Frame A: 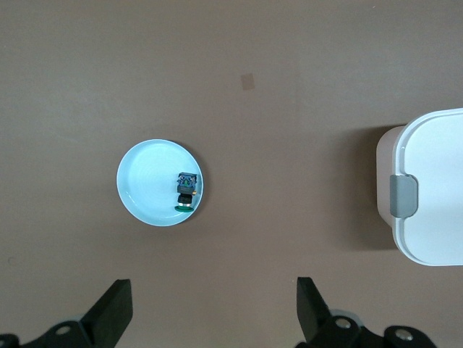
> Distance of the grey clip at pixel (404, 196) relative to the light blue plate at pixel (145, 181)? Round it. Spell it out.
Forty-eight centimetres
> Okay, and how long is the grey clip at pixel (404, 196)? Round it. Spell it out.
Seven centimetres
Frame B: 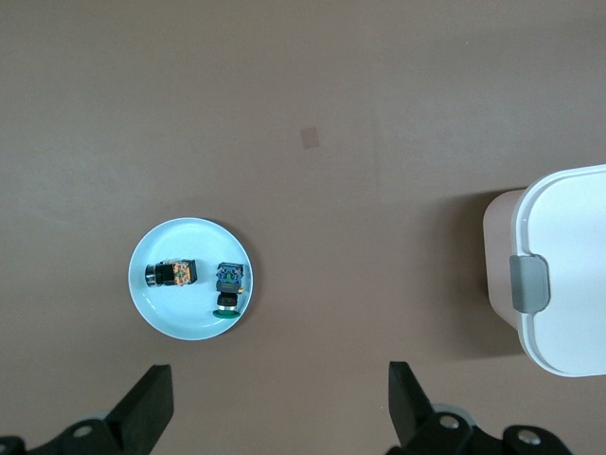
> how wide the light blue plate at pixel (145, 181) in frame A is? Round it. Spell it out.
Nineteen centimetres
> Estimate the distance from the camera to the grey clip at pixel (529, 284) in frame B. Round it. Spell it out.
Forty centimetres
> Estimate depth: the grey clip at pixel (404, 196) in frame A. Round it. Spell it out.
Forty-two centimetres
